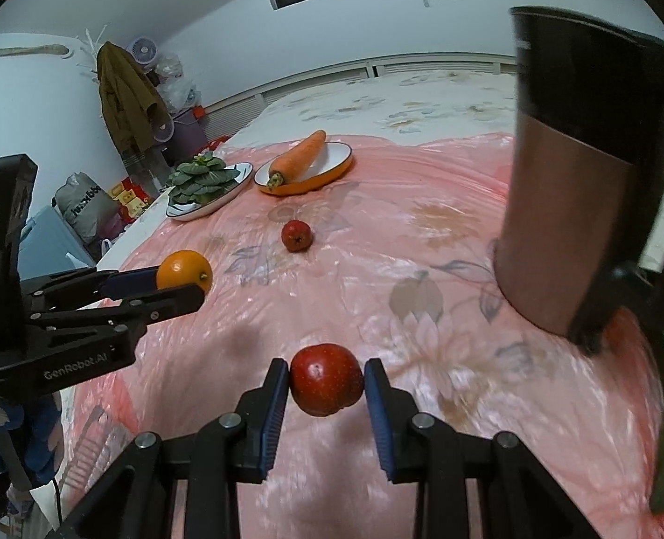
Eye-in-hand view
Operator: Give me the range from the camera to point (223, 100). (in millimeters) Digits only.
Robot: 1798
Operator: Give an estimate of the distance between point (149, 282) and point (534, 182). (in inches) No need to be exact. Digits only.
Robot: 11
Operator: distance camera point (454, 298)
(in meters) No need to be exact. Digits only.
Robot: 0.22
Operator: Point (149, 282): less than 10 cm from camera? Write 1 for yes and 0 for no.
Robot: 0
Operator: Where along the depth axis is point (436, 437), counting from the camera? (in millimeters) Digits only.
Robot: 65
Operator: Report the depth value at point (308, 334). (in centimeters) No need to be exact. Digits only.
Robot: 23
